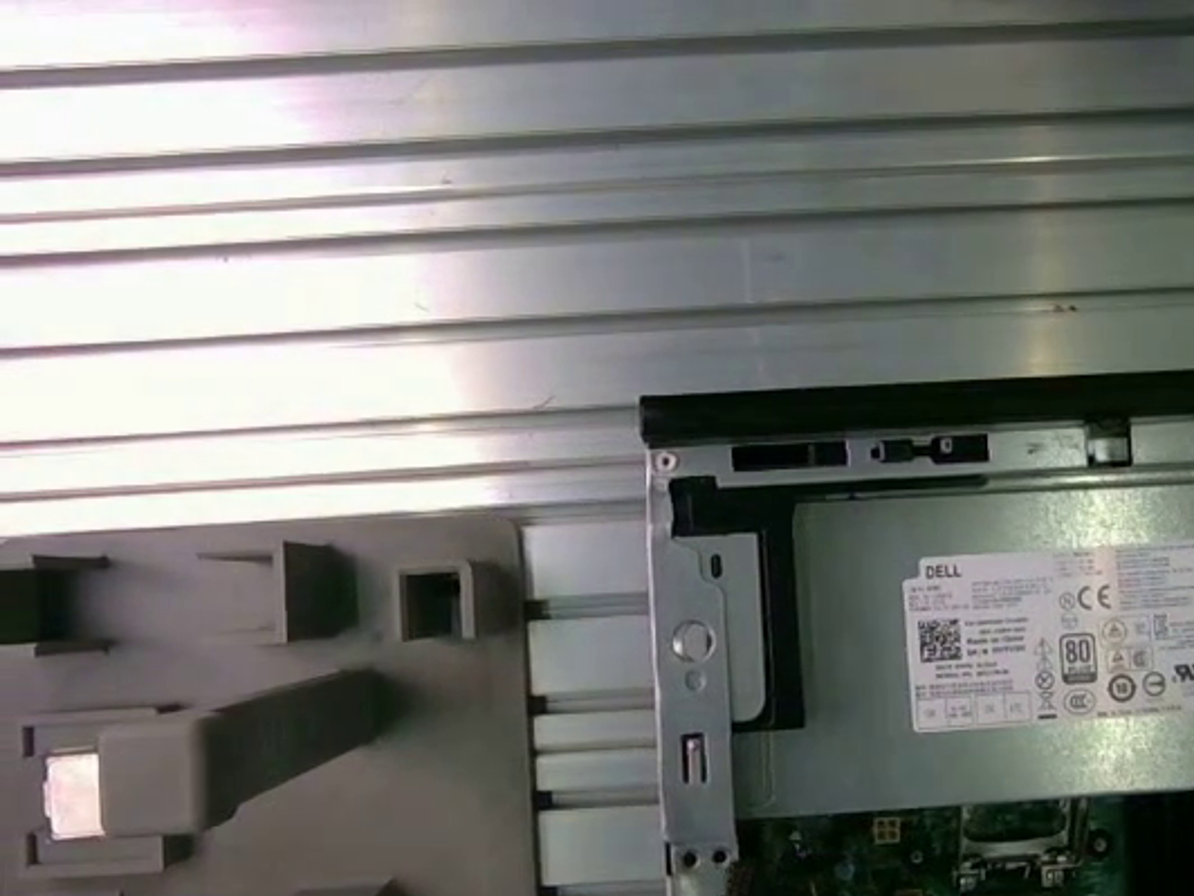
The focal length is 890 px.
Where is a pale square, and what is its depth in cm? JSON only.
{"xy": [70, 793], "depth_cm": 35.0}
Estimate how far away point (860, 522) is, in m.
0.218
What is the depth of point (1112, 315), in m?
0.382
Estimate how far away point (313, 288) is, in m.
0.379
